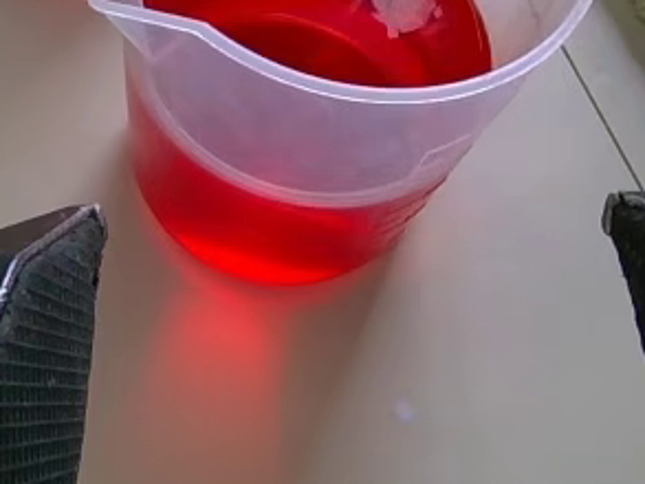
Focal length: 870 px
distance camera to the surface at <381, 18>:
0.23 meters
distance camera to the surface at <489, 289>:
0.26 meters
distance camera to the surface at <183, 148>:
0.19 meters
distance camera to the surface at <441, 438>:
0.24 meters
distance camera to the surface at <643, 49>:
0.31 meters
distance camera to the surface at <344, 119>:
0.16 meters
